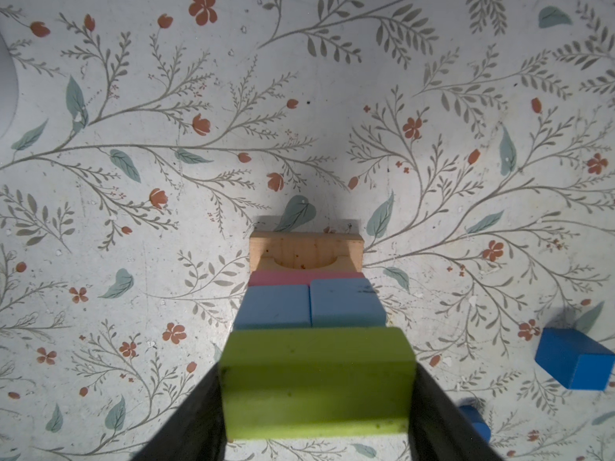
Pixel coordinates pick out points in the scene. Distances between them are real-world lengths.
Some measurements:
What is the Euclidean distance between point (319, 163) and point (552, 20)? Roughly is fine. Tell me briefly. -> Roughly 17 cm in a straight line.
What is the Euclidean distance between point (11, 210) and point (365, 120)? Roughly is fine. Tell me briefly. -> Roughly 24 cm in a straight line.
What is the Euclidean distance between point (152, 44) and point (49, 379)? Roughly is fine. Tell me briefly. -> Roughly 24 cm in a straight line.
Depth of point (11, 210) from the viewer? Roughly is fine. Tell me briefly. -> 18 cm from the camera.
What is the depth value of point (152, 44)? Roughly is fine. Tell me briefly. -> 16 cm, roughly.
